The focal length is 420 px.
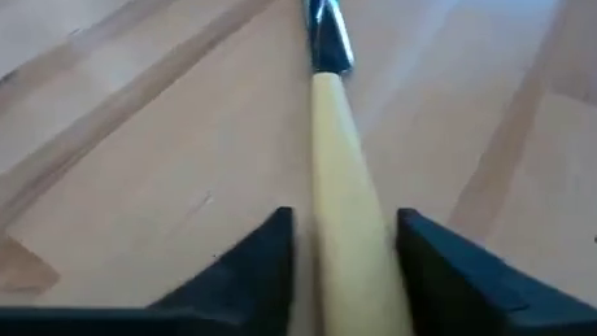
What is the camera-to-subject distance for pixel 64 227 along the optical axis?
9.6 centimetres

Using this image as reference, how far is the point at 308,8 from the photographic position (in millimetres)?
143

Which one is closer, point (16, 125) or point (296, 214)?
point (296, 214)

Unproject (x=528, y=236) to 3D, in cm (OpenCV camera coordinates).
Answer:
(4.9, 1.5, 8.8)

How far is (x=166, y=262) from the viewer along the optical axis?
92 millimetres

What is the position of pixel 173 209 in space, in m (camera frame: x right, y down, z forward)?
(-0.030, 0.010, 0.100)

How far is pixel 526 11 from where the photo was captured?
0.14 m

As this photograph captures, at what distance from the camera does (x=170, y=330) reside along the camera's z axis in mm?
35

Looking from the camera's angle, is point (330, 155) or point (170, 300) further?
point (330, 155)

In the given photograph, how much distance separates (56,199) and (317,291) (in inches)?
2.61

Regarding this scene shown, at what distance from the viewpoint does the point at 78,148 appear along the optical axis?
112mm

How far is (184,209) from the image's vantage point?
10.0 cm

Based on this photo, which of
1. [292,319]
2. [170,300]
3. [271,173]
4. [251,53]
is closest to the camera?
[170,300]

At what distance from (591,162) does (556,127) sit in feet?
0.04

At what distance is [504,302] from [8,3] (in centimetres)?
20.2

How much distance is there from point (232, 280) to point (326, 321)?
24 mm

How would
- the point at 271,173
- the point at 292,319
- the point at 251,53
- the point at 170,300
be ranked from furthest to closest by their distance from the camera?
the point at 251,53 > the point at 271,173 > the point at 292,319 > the point at 170,300

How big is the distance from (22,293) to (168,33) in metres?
0.10

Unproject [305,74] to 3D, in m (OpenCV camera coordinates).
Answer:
(0.002, -0.029, 0.129)

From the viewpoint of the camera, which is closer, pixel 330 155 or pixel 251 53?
pixel 330 155

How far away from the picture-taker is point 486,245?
8.9 cm

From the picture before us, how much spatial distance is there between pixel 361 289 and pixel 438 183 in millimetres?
34

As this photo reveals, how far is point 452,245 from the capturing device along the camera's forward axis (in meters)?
0.08
